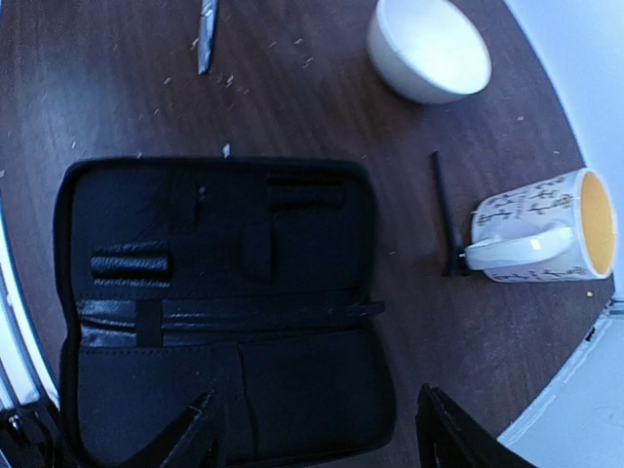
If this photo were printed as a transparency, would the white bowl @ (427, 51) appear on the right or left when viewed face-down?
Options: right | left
left
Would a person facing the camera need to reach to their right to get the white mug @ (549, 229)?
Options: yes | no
no
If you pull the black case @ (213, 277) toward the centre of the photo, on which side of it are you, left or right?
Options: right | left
right
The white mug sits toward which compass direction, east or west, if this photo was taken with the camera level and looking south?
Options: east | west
west
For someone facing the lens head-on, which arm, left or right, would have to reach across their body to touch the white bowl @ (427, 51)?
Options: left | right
right
